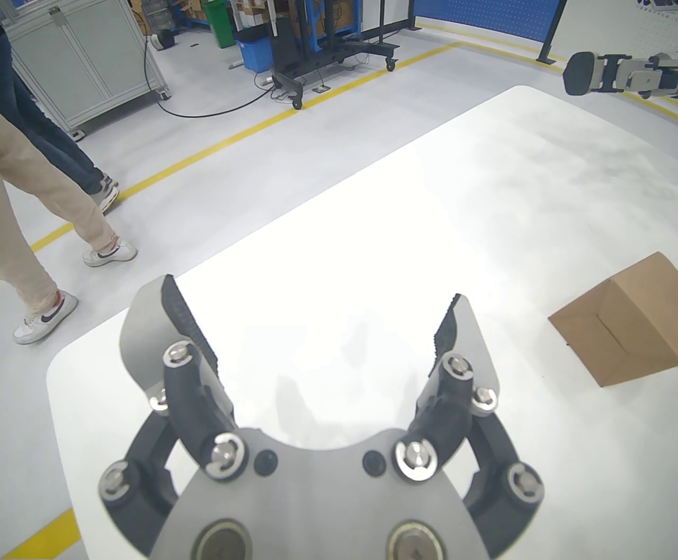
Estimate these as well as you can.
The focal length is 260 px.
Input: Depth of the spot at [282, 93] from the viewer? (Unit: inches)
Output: 81 in
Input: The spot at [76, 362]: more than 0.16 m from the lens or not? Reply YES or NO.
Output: YES
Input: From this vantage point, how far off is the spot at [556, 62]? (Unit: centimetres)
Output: 204 cm
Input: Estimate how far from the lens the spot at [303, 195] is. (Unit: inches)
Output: 52 in
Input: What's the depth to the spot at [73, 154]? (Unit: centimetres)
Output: 128 cm
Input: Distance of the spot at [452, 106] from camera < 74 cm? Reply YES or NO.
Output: NO
